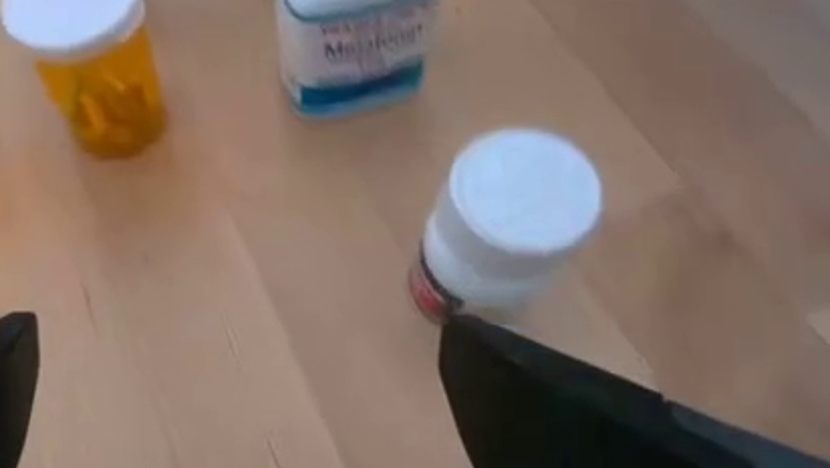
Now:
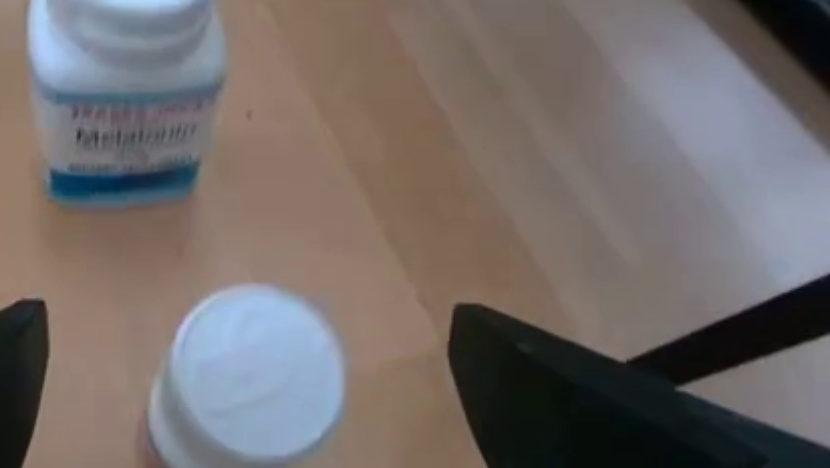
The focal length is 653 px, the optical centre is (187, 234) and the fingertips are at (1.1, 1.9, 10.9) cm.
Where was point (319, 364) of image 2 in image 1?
[577, 174]
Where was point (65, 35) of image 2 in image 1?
out of view
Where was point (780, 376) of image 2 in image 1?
out of view
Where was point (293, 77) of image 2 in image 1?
out of view
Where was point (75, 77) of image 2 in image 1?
[322, 1]
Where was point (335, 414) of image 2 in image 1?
[598, 213]
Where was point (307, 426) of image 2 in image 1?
[576, 221]
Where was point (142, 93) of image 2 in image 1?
[376, 5]
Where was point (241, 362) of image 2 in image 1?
[511, 184]
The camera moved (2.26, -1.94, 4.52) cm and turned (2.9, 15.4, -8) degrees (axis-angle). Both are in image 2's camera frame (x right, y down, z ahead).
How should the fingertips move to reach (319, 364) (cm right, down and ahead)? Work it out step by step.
Same point in image 1: (577, 174)
Lens distortion: small
With the camera's turn undone = (577, 174) rotated by (-2.9, -15.4, 8) degrees = (369, 249)
Disparity in y = 249 - 364 = -115 px
Pixels from centre = 249 - 234 = 15 px
Depth = (focal length × move down - pixels from centre × move ahead) / disparity = (653 × (-1.94) - 15 × 4.52) / (-115) = (-1266.82 - 67.8) / (-115) = -1334.62 / (-115) = 11.6 cm
Right of the camera = (x - centre x) × depth / focal length = (319 - 187) × 11.6 / 653 = 2.3 cm
Down from the camera = (y - centre y) × depth / focal length = (364 - 234) × 11.6 / 653 = 2.3 cm
Offset = (right, down, depth) - fingertips = (2.3, 2.3, 11.6) - (1.1, 1.9, 10.9) = (1.2, 0.4, 0.7) cm
Between the fingers? maybe
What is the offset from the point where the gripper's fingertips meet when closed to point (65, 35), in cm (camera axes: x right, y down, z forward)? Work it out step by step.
Same point in image 1: out of view, so can't triangulate
Estimated depth ≈ 15.0 cm
Right of the camera = (x - centre x) × depth / focal length = (65 - 187) × 15.0 / 653 = -2.8 cm
Down from the camera = (y - centre y) × depth / focal length = (35 - 234) × 15.0 / 653 = -4.6 cm
Offset = (right, down, depth) - fingertips = (-2.8, -4.6, 15.0) - (1.1, 1.9, 10.9) = (-3.9, -6.5, 4.1) cm
Between the fingers? no
